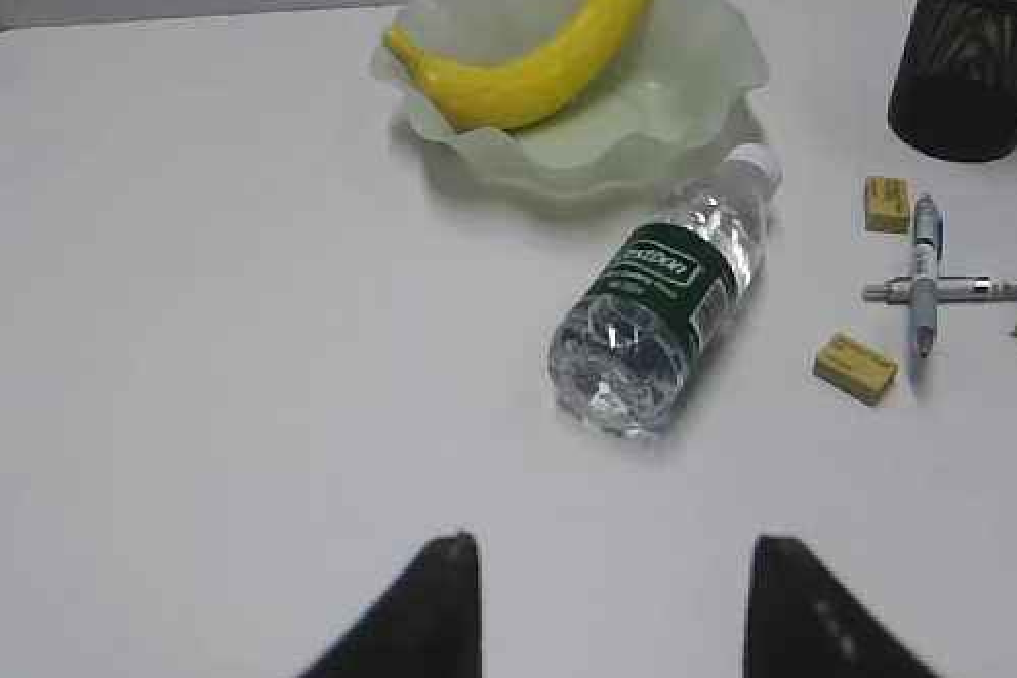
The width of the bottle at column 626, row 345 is 56 mm.
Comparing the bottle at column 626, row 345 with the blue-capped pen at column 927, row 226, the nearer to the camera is the bottle.
